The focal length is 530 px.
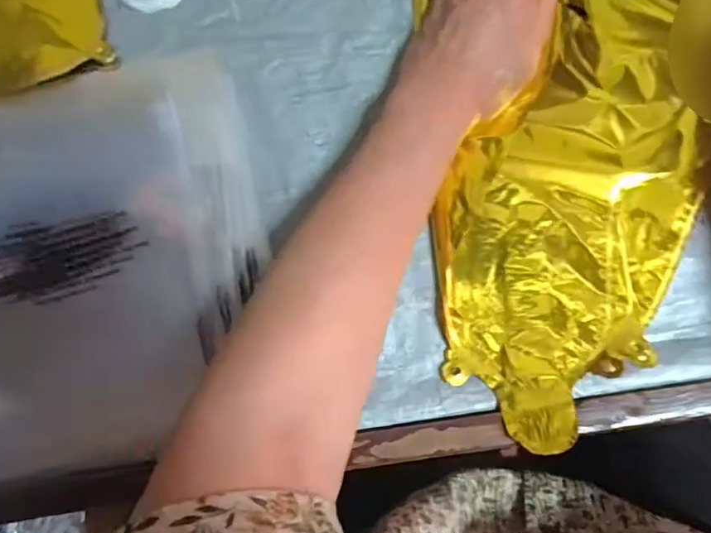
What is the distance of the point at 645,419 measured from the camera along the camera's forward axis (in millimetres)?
310

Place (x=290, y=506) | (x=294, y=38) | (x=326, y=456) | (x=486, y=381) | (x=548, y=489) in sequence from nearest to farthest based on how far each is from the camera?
(x=290, y=506)
(x=326, y=456)
(x=486, y=381)
(x=548, y=489)
(x=294, y=38)

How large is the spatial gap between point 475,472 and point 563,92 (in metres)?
0.272

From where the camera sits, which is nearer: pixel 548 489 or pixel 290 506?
pixel 290 506

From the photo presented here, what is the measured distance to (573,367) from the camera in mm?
324

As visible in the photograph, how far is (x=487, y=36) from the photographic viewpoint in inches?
13.13

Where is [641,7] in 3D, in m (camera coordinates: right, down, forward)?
(0.206, -0.186, 0.372)

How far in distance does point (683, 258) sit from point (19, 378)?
19.71 inches

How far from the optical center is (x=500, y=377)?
1.067ft

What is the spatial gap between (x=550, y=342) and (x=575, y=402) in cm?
3.9

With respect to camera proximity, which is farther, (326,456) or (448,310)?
(448,310)

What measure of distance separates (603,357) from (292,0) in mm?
336

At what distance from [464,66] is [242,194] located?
6.55 inches

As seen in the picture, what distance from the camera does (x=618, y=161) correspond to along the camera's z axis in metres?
0.356

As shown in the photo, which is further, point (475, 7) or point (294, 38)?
point (294, 38)

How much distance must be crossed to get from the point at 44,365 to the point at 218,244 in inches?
8.93

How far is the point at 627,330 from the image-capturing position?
0.330m

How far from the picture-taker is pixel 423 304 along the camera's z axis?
0.348m

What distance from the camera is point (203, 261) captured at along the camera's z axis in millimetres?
342

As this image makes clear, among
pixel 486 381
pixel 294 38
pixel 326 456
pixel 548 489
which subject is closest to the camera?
pixel 326 456

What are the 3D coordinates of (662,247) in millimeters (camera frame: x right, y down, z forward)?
(204, -13, 342)

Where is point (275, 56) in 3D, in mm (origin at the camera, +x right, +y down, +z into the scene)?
(-58, -153, 390)

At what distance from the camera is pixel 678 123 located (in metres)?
0.348
